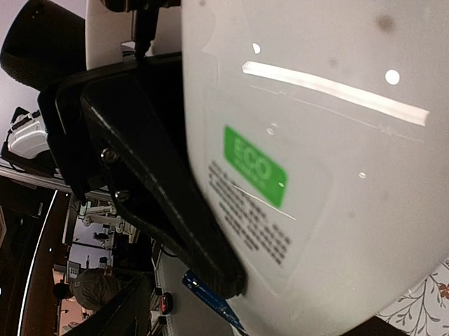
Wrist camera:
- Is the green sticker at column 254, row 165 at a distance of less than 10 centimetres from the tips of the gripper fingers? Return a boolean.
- true
